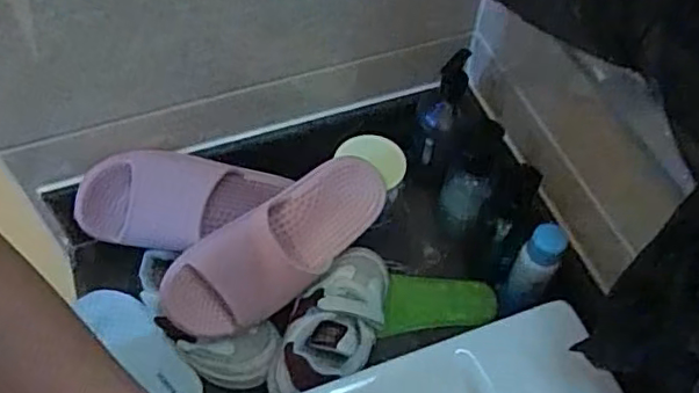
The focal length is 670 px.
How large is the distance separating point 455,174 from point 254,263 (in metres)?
0.25

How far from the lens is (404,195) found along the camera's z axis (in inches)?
31.73

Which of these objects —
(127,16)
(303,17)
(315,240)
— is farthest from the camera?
(315,240)

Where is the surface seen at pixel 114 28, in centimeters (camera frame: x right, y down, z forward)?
(-19.8, -14.2, 56.8)

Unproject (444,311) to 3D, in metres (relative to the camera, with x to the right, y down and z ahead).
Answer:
(0.104, 0.126, 0.734)

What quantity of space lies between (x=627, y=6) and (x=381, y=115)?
0.39 m

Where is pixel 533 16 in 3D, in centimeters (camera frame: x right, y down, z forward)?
(12.2, -11.9, 44.6)

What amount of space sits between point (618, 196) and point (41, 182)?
1.820 feet

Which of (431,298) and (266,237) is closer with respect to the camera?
(266,237)

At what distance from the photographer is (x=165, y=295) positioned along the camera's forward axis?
64.6 centimetres

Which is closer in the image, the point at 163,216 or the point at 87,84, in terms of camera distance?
the point at 87,84

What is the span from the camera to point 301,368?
2.057 ft

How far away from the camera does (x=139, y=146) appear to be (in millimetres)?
691

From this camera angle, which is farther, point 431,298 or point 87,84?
point 431,298

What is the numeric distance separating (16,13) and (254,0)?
0.623ft

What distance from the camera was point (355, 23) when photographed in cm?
65.1

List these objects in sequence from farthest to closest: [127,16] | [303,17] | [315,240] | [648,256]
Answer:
[315,240] → [303,17] → [127,16] → [648,256]

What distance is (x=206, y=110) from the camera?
0.69m

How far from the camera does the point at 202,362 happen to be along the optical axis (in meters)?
0.67

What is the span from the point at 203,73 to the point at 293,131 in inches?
5.77

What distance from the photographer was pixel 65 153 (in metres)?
0.67

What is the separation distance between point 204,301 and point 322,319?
11.3cm

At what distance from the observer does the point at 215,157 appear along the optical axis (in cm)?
73.7
